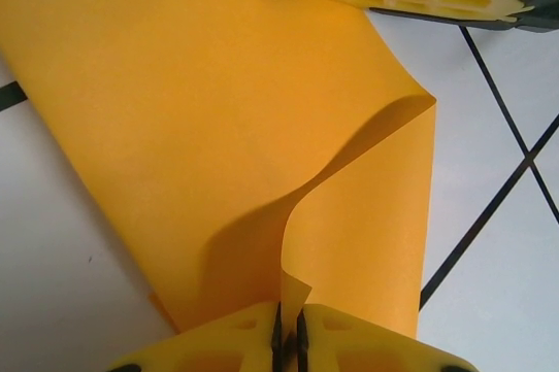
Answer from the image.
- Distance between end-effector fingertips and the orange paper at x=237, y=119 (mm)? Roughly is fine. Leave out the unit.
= 49
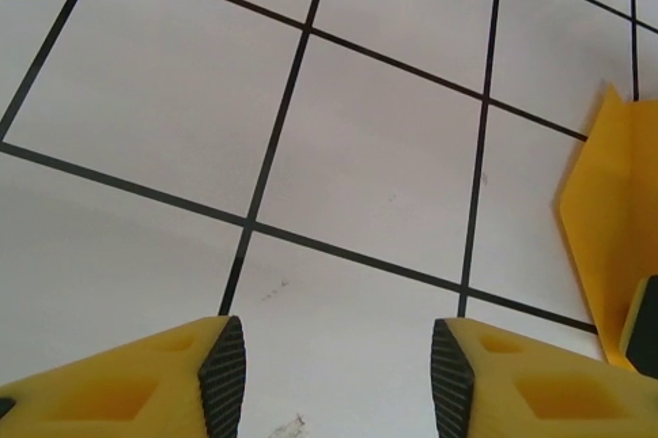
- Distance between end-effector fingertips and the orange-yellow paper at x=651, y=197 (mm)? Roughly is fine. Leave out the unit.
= 252
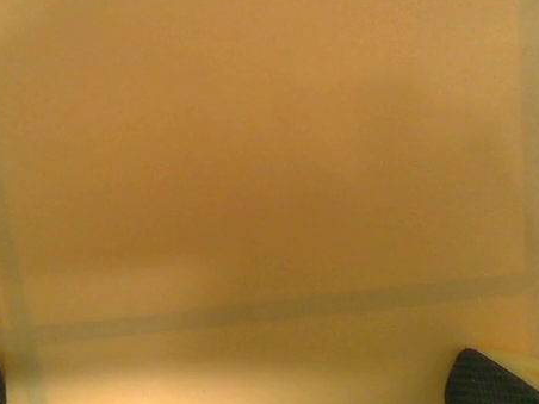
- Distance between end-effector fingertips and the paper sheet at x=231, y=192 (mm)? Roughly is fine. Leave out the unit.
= 37
